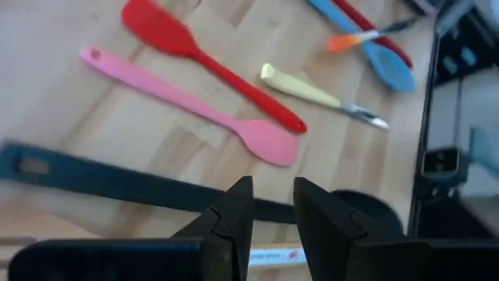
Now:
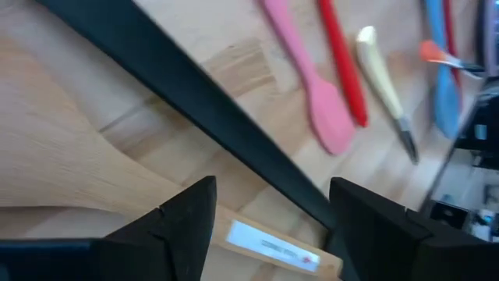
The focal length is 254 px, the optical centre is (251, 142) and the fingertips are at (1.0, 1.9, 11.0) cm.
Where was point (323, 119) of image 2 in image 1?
[259, 148]
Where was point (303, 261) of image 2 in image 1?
[290, 257]
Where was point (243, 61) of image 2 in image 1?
[177, 144]
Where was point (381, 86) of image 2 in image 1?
[306, 95]
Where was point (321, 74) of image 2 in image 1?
[243, 118]
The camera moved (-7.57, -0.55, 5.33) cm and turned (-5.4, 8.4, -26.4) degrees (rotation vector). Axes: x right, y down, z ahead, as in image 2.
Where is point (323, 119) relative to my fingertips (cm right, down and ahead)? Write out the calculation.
In image 1: (259, 148)
Lens distortion: small
With the camera's turn undone = (259, 148) rotated by (5.4, -8.4, 26.4) degrees = (225, 119)
Shift in x = 225 - 323 = -98 px
Pixels from centre = 225 - 251 = -26 px
Depth = (focal length × move right - pixels from centre × move ahead) / shift = (254 × (-7.57) - (-26) × 5.33) / (-98) = (-1922.78 - (-138.58)) / (-98) = -1784.2 / (-98) = 18.2 cm
Right of the camera = (x - centre x) × depth / focal length = (323 - 251) × 18.2 / 254 = 5.2 cm
Down from the camera = (y - centre y) × depth / focal length = (119 - 142) × 18.2 / 254 = -1.6 cm
Offset = (right, down, depth) - fingertips = (5.2, -1.6, 18.2) - (1.0, 1.9, 11.0) = (4.2, -3.5, 7.2) cm
Between the fingers? no
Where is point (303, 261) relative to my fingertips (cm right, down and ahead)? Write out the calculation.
In image 1: (290, 257)
Lens distortion: small
With the camera's turn undone = (290, 257) rotated by (5.4, -8.4, 26.4) degrees = (205, 227)
Shift in x = 205 - 303 = -98 px
Pixels from centre = 205 - 251 = -46 px
Depth = (focal length × move right - pixels from centre × move ahead) / shift = (254 × (-7.57) - (-46) × 5.33) / (-98) = (-1922.78 - (-245.18)) / (-98) = -1677.6 / (-98) = 17.1 cm
Right of the camera = (x - centre x) × depth / focal length = (303 - 251) × 17.1 / 254 = 3.5 cm
Down from the camera = (y - centre y) × depth / focal length = (261 - 142) × 17.1 / 254 = 8.0 cm
Offset = (right, down, depth) - fingertips = (3.5, 8.0, 17.1) - (1.0, 1.9, 11.0) = (2.5, 6.1, 6.1) cm
Between the fingers? no
